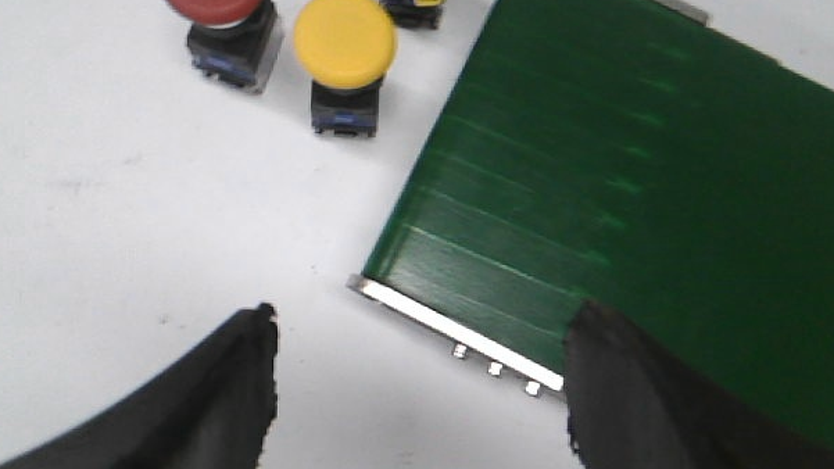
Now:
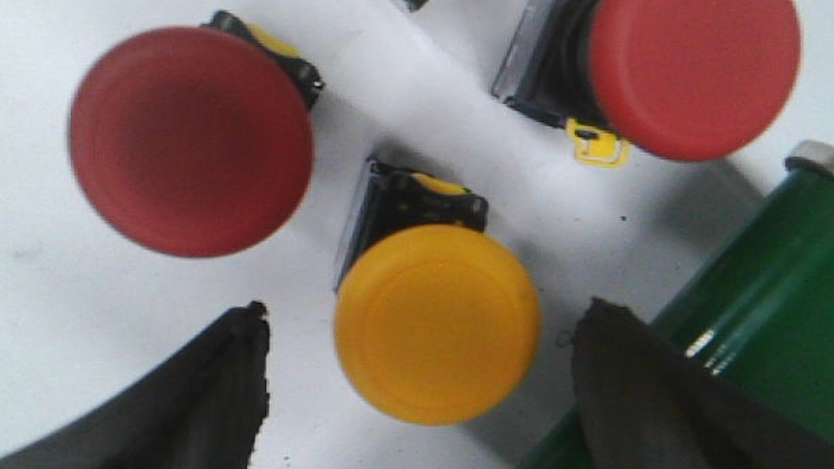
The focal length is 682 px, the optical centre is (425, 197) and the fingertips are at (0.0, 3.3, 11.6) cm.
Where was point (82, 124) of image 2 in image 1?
out of view
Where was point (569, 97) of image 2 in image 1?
out of view
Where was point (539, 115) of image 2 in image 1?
[399, 6]
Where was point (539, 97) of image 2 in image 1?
out of view
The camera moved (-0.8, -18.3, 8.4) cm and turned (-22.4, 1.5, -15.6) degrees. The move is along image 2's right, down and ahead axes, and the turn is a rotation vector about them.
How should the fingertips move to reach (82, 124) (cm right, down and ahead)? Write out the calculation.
In image 1: out of view, so can't triangulate
Depth by eye: about 10.8 cm
Right of the camera = (x - centre x) * depth / focal length = (82 - 425) * 10.8 / 682 = -5.4 cm
Down from the camera = (y - centre y) * depth / focal length = (124 - 197) * 10.8 / 682 = -1.2 cm
Offset = (right, down, depth) - fingertips = (-5.4, -1.2, 10.8) - (0.0, 3.3, 11.6) = (-5.4, -4.5, -0.8) cm
Between the fingers? no
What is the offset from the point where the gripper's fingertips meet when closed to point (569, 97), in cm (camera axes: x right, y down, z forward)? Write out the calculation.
In image 1: out of view, so can't triangulate
Depth by eye: about 15.5 cm
Right of the camera = (x - centre x) * depth / focal length = (569 - 425) * 15.5 / 682 = 3.3 cm
Down from the camera = (y - centre y) * depth / focal length = (97 - 197) * 15.5 / 682 = -2.3 cm
Offset = (right, down, depth) - fingertips = (3.3, -2.3, 15.5) - (0.0, 3.3, 11.6) = (3.3, -5.6, 3.9) cm
Between the fingers? no
